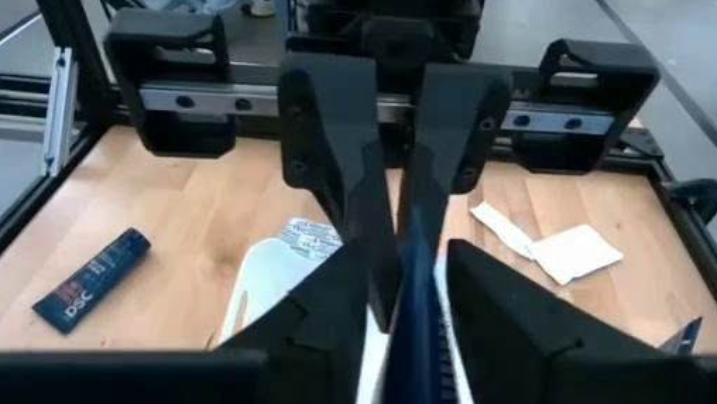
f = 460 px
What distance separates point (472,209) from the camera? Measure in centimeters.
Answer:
52.9 centimeters.
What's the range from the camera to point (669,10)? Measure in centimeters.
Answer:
322.9 centimeters.
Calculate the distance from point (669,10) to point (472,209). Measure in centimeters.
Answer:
373.6 centimeters.
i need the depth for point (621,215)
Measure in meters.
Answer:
0.532 meters.
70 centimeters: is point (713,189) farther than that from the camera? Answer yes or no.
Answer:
No.
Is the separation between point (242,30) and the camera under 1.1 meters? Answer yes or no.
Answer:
No.
